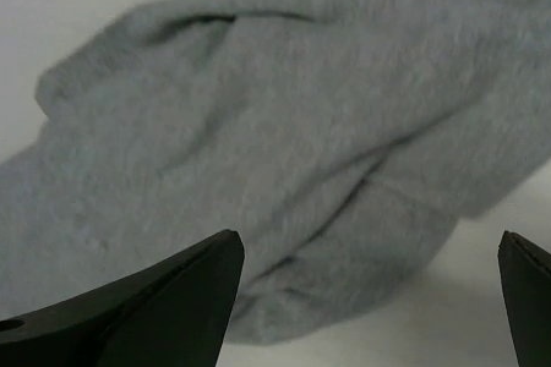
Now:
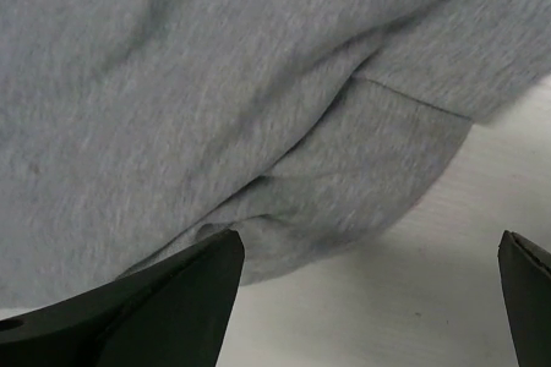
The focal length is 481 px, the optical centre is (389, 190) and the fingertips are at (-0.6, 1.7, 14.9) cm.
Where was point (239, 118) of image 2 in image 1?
[272, 215]
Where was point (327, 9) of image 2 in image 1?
[343, 135]
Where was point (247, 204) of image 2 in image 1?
[275, 279]
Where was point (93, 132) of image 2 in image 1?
[154, 218]
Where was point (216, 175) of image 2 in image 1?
[251, 258]
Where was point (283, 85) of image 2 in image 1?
[307, 189]
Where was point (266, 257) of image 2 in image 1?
[288, 323]
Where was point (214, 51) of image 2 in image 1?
[255, 162]
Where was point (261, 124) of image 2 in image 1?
[289, 218]
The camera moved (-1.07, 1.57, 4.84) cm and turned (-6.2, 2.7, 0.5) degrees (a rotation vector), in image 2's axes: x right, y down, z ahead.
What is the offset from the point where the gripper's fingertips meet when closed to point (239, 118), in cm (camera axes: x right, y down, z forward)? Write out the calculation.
Match in image 1: (272, 215)
Lens distortion: small
Corrected for the turn = (272, 215) rotated by (6.2, -2.7, -0.5) degrees = (248, 164)
Shift in y = 164 − 118 = 46 px
Pixels from centre = 164 − 190 = -26 px
Depth = (focal length × move down − pixels from centre × move ahead) / shift = (481 × 1.57 − (-26) × 4.84) / 46 = (755.17 − (-125.84)) / 46 = 881.01 / 46 = 19.2 cm
Right of the camera = (x − centre x) × depth / focal length = (239 − 389) × 19.2 / 481 = -6.0 cm
Down from the camera = (y − centre y) × depth / focal length = (118 − 190) × 19.2 / 481 = -2.9 cm
Offset = (right, down, depth) − fingertips = (-6.0, -2.9, 19.2) − (-0.6, 1.7, 14.9) = (-5.4, -4.6, 4.3) cm
Would closing now pinch that exact spot? no
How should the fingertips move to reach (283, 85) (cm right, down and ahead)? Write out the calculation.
Match in image 1: (307, 189)
Lens distortion: small
Corrected for the turn = (307, 189) rotated by (6.2, -2.7, -0.5) degrees = (283, 137)
Shift in y = 137 − 85 = 52 px
Pixels from centre = 137 − 190 = -53 px
Depth = (focal length × move down − pixels from centre × move ahead) / shift = (481 × 1.57 − (-53) × 4.84) / 52 = (755.17 − (-256.52)) / 52 = 1011.69 / 52 = 19.5 cm
Right of the camera = (x − centre x) × depth / focal length = (283 − 389) × 19.5 / 481 = -4.3 cm
Down from the camera = (y − centre y) × depth / focal length = (85 − 190) × 19.5 / 481 = -4.3 cm
Offset = (right, down, depth) − fingertips = (-4.3, -4.3, 19.5) − (-0.6, 1.7, 14.9) = (-3.7, -6.0, 4.6) cm
Would closing now pinch that exact spot? no
